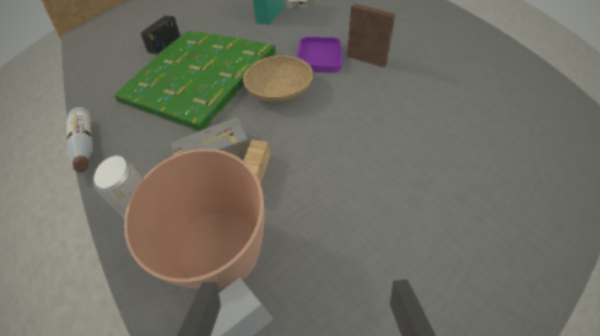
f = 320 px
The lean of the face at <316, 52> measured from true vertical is 90 degrees.
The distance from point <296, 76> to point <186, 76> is 22 cm.
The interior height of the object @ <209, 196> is 11 cm.
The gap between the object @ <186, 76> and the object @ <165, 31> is 3 cm.
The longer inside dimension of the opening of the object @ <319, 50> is 11 cm.
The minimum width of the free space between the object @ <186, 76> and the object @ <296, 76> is 1 cm.
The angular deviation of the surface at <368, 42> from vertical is 0 degrees.
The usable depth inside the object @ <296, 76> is 3 cm.
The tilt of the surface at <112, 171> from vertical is 90 degrees.
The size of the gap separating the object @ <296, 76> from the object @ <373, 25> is 11 cm.
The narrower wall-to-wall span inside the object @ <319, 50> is 8 cm.
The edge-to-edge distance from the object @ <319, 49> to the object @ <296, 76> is 1 cm.
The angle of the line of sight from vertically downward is 36 degrees.
